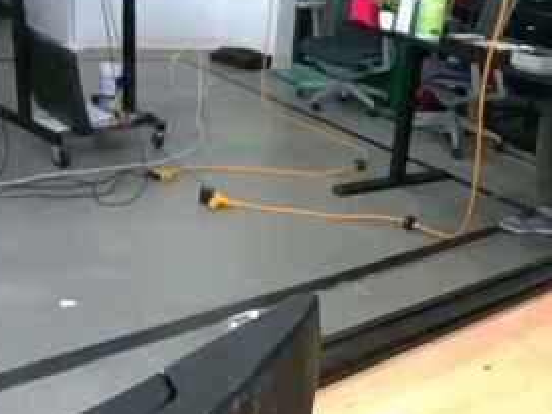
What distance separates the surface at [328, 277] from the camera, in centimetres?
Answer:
213.3 centimetres
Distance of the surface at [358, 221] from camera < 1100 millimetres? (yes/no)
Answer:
no
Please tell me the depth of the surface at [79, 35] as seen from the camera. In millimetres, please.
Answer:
3658 millimetres
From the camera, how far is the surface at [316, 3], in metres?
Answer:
4.238 metres
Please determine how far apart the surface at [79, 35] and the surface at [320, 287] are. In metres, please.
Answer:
2.241 metres
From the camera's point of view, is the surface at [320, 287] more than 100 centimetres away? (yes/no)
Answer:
yes
